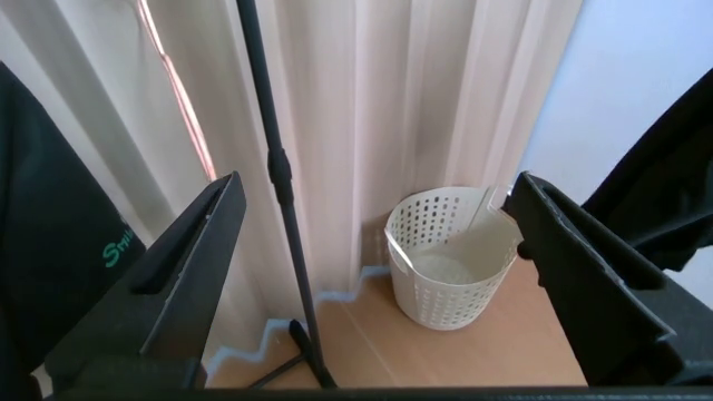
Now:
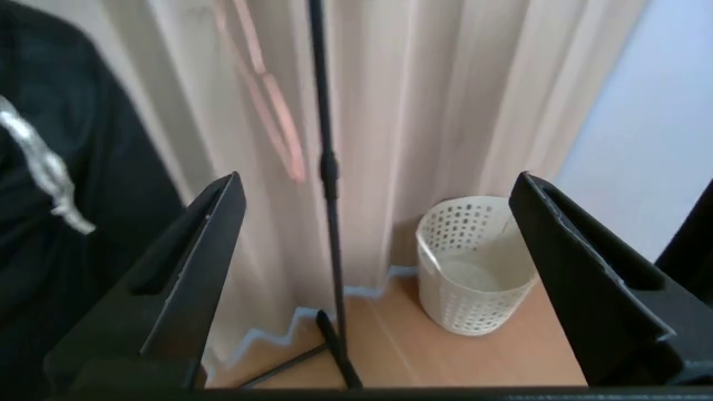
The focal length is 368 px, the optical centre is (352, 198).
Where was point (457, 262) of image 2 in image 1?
[429, 257]
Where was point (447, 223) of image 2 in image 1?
[416, 217]
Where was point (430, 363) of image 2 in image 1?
[410, 363]
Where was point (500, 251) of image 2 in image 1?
[472, 241]
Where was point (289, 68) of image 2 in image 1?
[227, 63]
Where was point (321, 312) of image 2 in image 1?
[294, 322]
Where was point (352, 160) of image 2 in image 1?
[311, 160]
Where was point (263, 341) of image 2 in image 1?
[234, 359]
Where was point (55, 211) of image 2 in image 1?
out of view
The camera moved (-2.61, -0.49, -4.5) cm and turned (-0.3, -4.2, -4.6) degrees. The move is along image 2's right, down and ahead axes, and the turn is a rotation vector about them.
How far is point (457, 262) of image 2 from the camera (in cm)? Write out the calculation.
Same point in image 1: (429, 257)
Lens distortion: small
With the camera's turn undone = (429, 257) rotated by (0.3, 4.2, 4.6) degrees = (453, 263)
Shift in x = 453 - 457 = -4 px, too small to triangulate
Estimated depth ≈ 140.4 cm
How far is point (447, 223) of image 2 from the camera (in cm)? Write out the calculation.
Same point in image 1: (416, 217)
Lens distortion: small
With the camera's turn undone = (416, 217) rotated by (0.3, 4.2, 4.6) degrees = (442, 222)
Shift in x = 442 - 447 = -5 px, too small to triangulate
Estimated depth ≈ 130.2 cm
